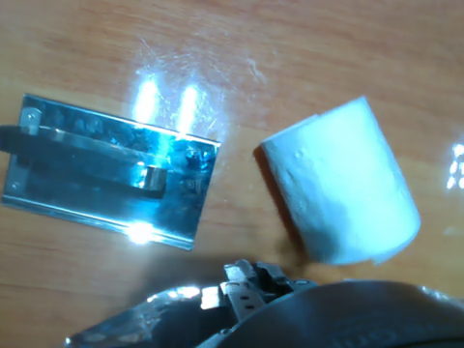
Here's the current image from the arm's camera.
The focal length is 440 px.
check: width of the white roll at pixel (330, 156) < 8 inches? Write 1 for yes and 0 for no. 1
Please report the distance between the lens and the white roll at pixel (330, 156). It's about 32.2 centimetres away.
